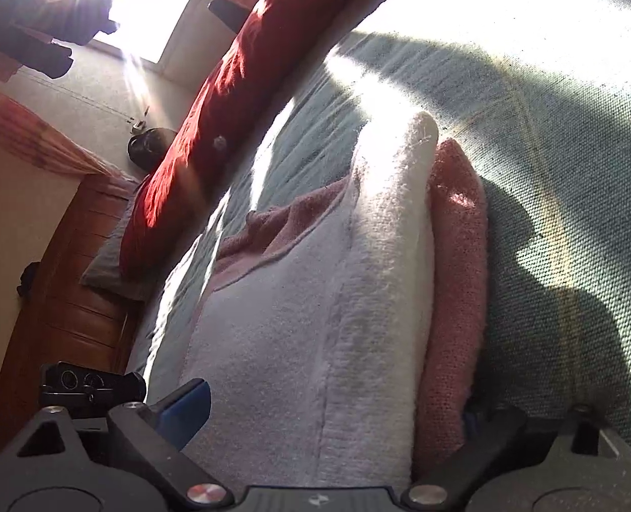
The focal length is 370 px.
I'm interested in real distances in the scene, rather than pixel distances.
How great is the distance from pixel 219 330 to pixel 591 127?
0.23 meters

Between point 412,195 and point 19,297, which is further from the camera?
point 19,297

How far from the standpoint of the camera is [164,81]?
2425 millimetres

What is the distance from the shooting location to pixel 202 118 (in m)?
0.83

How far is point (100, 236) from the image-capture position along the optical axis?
1.59 m

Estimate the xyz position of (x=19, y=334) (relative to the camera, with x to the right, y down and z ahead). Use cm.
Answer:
(-125.1, 28.7, 119.2)

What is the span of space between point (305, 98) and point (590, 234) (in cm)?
46.7

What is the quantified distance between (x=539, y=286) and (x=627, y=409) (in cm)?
5.5

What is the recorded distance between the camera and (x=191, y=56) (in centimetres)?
228.8

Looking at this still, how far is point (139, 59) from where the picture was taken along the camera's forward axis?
2332 millimetres

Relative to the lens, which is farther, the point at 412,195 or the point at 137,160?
the point at 137,160

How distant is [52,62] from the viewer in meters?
1.32

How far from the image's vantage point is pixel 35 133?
1.48 metres

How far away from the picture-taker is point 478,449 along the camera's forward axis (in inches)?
2.61

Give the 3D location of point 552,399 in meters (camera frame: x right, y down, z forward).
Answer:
(0.076, 0.044, 0.096)

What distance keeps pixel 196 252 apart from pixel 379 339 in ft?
2.32
